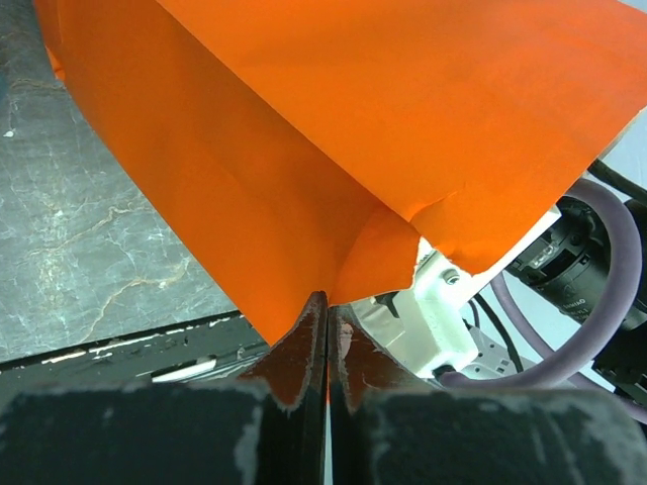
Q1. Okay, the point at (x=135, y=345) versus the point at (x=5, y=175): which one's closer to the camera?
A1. The point at (x=5, y=175).

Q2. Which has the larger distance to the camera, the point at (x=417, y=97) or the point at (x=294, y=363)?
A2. The point at (x=417, y=97).

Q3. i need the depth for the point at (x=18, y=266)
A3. 29.5 cm.

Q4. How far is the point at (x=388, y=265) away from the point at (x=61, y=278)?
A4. 28.4 cm.

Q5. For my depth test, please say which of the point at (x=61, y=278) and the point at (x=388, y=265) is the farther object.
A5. The point at (x=61, y=278).

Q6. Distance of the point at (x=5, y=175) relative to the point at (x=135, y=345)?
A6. 17.6 cm.

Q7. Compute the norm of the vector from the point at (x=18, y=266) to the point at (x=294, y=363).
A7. 28.9 cm.

